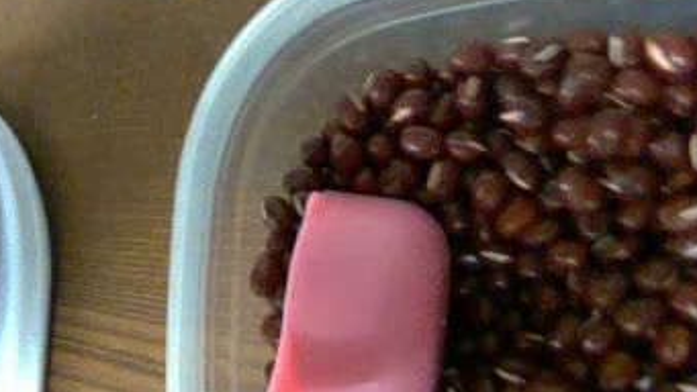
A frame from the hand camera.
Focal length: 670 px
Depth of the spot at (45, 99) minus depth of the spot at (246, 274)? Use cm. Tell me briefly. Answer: About 13.7 centimetres further away.
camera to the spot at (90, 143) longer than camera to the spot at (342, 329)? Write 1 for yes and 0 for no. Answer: 1
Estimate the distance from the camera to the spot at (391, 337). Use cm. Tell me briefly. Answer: Estimated at 10.9 centimetres.
